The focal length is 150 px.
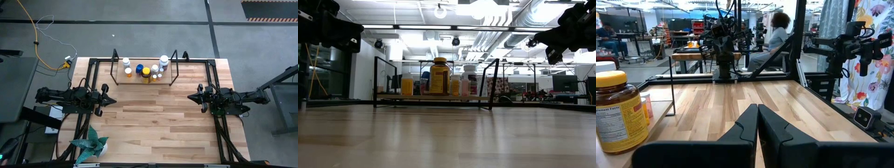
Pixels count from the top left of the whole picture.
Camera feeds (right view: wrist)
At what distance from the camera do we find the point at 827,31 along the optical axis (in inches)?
104.26

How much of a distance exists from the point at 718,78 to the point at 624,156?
1.675ft

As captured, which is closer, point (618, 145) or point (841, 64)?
point (618, 145)

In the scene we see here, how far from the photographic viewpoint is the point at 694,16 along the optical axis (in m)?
4.791

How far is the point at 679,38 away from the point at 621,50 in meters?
1.748

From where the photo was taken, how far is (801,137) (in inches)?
2.39

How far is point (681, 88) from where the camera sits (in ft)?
2.207

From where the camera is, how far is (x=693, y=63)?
2.336 metres

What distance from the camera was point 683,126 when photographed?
41.4 cm

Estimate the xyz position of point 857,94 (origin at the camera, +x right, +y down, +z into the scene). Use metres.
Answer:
(1.716, 0.144, 2.285)

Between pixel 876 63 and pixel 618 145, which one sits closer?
pixel 618 145

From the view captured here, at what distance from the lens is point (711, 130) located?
0.399m

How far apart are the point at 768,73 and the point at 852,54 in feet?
1.322

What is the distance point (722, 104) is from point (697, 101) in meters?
0.098

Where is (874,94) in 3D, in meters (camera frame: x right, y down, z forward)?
(1.790, 0.136, 2.063)

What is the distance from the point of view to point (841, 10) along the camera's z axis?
240.6 centimetres

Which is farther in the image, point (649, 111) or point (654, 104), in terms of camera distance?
point (654, 104)

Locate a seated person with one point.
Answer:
(775, 37)
